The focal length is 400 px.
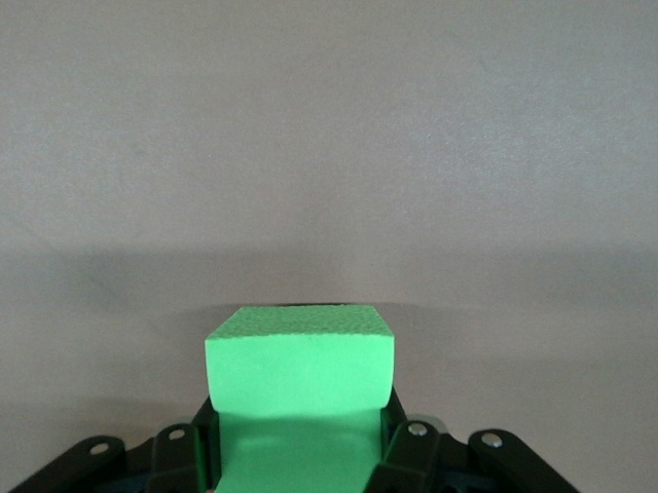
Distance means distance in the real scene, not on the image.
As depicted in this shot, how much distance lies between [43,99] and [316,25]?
0.456 ft

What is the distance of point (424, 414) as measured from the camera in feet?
0.694

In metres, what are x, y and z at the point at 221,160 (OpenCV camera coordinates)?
(-0.054, -0.043, 0.197)

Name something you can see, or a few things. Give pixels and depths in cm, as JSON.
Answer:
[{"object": "green cube", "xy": [300, 362], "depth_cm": 12.9}]

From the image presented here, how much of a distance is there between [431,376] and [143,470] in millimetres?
148

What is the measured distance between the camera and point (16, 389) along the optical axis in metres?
0.210

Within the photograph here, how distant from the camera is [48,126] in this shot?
0.196 m

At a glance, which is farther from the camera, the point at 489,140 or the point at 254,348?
the point at 489,140

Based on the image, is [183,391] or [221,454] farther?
[183,391]

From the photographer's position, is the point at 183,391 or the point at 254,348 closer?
the point at 254,348

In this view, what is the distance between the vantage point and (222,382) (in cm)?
12.8

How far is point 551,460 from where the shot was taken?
0.704ft

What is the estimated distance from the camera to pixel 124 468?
0.105 m

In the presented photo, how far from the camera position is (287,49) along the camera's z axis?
19.2cm

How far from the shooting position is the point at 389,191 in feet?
0.654

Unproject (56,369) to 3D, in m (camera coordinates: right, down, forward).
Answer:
(-0.146, 0.064, 0.208)

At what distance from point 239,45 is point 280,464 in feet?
0.601

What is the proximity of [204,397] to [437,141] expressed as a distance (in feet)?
0.587
